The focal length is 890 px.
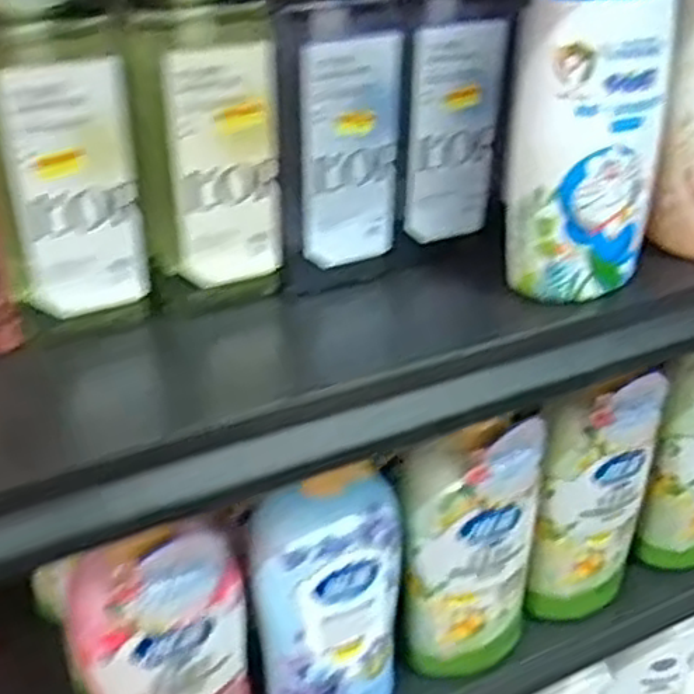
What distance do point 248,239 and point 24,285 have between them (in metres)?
0.122

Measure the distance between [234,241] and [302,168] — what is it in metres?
0.057

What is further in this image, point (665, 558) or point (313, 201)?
point (665, 558)

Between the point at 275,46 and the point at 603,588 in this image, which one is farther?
the point at 603,588

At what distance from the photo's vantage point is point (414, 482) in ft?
2.036

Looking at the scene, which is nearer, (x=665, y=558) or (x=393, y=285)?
(x=393, y=285)

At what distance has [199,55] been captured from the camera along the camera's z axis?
1.460 ft

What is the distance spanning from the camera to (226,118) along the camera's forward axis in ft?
1.530

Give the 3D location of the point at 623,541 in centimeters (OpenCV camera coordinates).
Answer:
(23.1, 16.3, 73.4)

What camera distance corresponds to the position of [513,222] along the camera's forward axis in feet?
1.667

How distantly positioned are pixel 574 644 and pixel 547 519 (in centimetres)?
22.4

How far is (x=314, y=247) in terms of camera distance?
1.711 feet

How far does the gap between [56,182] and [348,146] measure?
6.05 inches

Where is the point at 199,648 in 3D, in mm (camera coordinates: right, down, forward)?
(-91, 187, 556)

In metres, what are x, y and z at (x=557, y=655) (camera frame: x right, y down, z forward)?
(0.200, 0.292, 0.833)

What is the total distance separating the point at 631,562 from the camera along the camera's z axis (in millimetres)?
796

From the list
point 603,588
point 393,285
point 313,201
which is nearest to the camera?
point 313,201

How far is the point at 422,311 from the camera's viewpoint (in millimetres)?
592

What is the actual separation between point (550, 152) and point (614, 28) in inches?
2.68

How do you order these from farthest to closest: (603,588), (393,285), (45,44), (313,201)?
(603,588) > (393,285) > (313,201) > (45,44)

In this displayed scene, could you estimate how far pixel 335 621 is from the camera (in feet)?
1.958

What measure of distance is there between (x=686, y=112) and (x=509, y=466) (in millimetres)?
247

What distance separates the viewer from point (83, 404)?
0.530 metres
